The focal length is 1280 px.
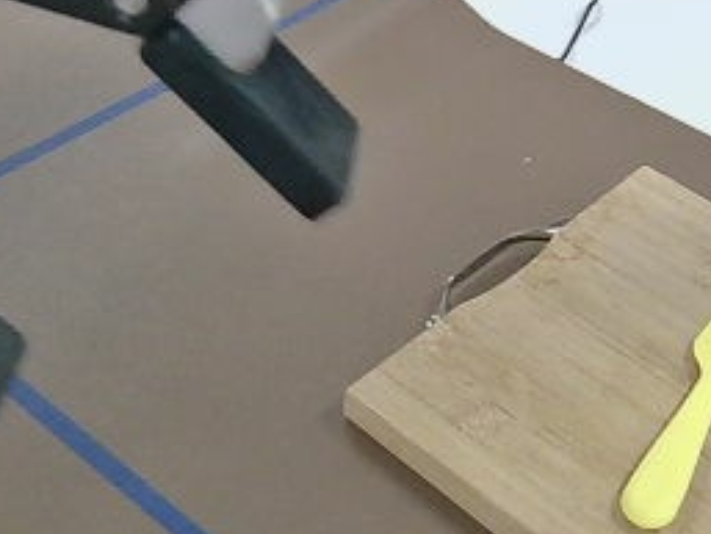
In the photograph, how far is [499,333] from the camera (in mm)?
589

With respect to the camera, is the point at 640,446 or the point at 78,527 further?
the point at 640,446

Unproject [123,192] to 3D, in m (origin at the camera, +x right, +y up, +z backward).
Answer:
(-0.120, 0.039, -0.661)

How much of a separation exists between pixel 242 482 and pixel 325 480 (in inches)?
1.35

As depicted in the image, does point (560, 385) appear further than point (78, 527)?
Yes

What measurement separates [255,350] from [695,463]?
199mm

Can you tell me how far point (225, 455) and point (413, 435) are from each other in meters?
0.08

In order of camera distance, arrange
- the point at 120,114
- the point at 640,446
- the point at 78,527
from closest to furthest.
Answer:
the point at 78,527, the point at 640,446, the point at 120,114

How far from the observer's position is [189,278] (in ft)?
2.03

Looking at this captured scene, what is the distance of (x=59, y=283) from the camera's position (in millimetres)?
607

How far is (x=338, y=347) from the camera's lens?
591 mm

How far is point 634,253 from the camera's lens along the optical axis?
638 mm

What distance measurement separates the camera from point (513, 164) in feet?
2.32

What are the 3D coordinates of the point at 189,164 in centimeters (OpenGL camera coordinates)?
(-8.9, 5.5, -68.3)

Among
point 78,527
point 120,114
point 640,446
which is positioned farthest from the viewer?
point 120,114

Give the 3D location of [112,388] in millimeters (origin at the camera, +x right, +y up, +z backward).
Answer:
(-106, -53, -562)

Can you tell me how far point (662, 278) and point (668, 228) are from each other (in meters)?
0.04

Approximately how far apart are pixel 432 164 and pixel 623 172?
10.7 cm

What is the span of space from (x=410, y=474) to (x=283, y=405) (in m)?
0.07

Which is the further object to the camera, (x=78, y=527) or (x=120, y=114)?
(x=120, y=114)

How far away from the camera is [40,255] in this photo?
2.037ft

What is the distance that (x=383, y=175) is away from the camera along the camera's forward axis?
688mm

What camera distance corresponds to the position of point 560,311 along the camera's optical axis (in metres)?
0.60
